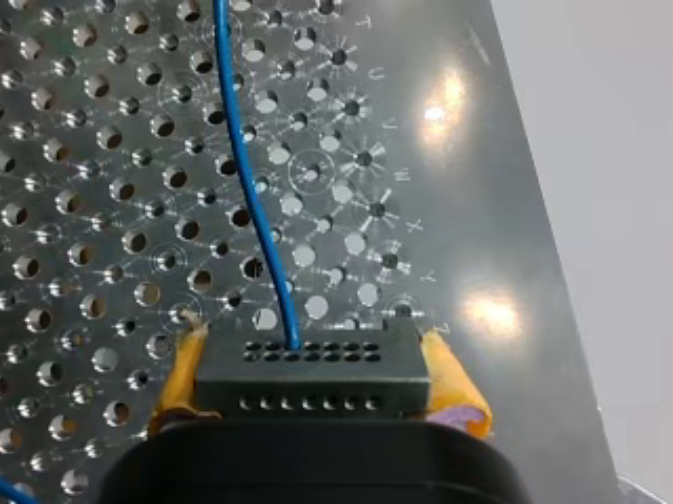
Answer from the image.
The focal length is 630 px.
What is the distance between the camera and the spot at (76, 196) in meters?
about 0.231 m

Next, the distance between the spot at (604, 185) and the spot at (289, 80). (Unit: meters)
about 0.128 m

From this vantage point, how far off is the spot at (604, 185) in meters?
about 0.253 m

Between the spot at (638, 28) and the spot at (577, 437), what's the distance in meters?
about 0.160 m

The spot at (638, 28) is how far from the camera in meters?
about 0.259 m

